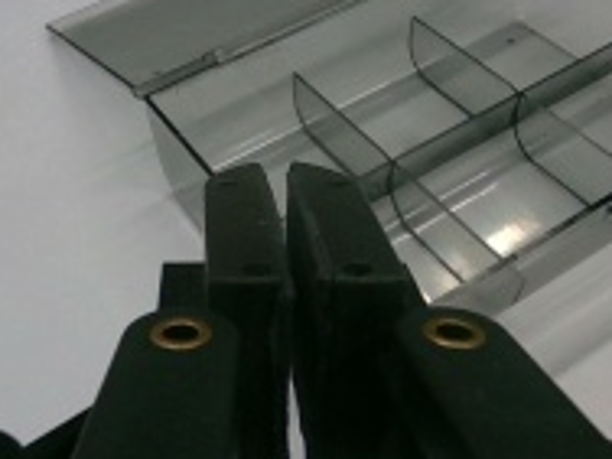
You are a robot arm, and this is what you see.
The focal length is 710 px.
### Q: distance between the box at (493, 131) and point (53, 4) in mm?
233

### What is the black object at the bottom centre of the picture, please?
A two-fingered robot gripper

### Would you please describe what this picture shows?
A black two-fingered gripper is positioned in front of an open, clear plastic box with dividers, resting on a white surface.

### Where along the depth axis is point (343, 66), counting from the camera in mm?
294

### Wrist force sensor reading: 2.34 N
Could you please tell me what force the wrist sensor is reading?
The wrist force sensor is reading 2.34 N.

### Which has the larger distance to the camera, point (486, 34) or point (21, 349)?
point (486, 34)

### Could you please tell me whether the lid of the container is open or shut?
It is open

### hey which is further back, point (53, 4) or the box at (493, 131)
point (53, 4)

